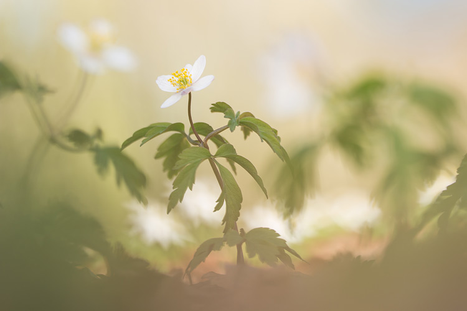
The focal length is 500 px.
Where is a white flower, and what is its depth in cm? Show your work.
Position in the image: (96, 47)
Edges: (58, 28), (134, 66)
Span in pixels = sqrt((134 - 58)^2 + (66 - 28)^2) = 85 px
Real span: about 4.0 cm
Depth = focal length * real span / span in pixels = 500 * 4.0 / 85 = 23.5 cm
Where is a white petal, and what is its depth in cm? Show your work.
Position in the image: (119, 58)
Edges: (102, 51), (136, 64)
Span in pixels = sqrt((136 - 102)^2 + (64 - 51)^2) = 36 px
Real span: about 1.7 cm
Depth = focal length * real span / span in pixels = 500 * 1.7 / 36 = 23.6 cm
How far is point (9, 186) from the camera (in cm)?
21.0
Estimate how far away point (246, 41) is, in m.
0.236
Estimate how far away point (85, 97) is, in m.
0.238
